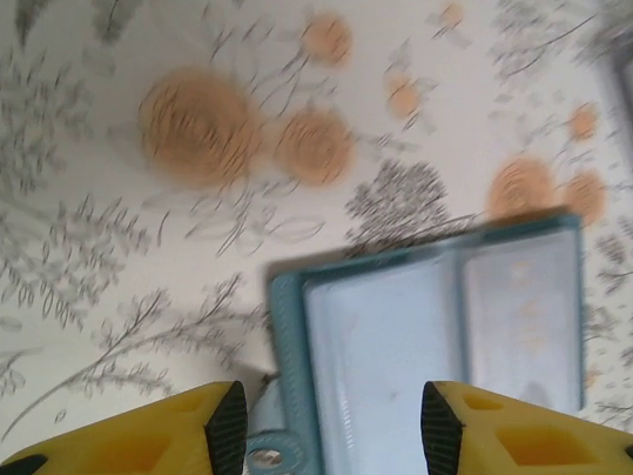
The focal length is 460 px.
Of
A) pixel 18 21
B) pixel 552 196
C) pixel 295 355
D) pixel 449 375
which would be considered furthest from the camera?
pixel 552 196

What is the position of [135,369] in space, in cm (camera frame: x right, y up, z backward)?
(-6.1, -4.5, -15.6)

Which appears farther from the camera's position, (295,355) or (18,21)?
(295,355)

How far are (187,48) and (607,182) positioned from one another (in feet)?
0.699

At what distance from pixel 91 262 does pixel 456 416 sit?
12.2 centimetres

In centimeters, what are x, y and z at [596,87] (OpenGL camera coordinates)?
(13.9, 7.4, -22.2)

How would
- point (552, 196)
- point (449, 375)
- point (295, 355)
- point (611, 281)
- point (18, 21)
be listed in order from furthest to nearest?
point (611, 281) > point (552, 196) > point (449, 375) > point (295, 355) > point (18, 21)

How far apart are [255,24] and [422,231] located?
0.103 metres

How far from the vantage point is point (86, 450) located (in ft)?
0.211

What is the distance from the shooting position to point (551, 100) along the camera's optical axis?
0.212 m

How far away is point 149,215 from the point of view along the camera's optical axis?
0.152m

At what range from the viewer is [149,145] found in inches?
5.88

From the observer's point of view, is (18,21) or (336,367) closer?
(18,21)

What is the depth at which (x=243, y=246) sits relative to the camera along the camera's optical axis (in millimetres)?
165

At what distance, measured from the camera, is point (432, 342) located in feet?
0.617

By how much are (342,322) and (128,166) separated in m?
0.092

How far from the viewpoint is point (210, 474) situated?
0.228 feet

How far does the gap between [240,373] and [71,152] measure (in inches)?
3.71

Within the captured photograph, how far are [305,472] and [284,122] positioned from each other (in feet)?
0.440

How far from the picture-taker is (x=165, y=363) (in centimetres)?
15.9

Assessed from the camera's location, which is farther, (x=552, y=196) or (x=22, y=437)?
(x=552, y=196)

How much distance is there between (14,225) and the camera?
138mm

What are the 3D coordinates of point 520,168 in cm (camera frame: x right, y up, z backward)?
(9.5, 3.2, -20.9)
